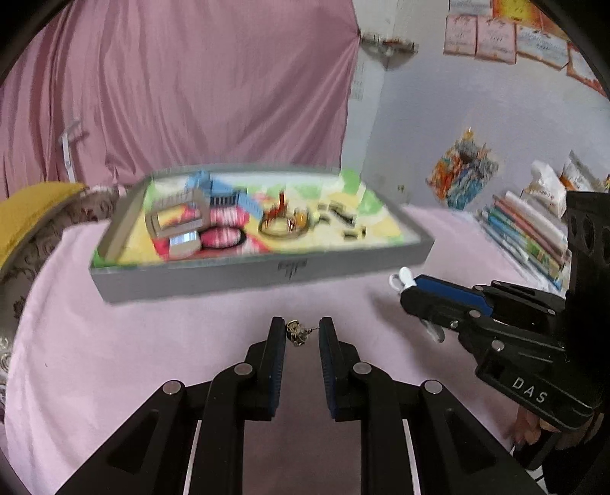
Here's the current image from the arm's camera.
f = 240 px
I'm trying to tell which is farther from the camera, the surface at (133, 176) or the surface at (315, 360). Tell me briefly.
The surface at (133, 176) is further.
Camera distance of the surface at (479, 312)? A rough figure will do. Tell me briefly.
I'd estimate 10 cm.
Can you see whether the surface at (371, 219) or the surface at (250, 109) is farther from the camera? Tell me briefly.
That's the surface at (250, 109).
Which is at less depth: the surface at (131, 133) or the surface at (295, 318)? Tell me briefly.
The nearer one is the surface at (295, 318).
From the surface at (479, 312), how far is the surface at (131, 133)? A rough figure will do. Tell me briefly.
It's about 132 cm.
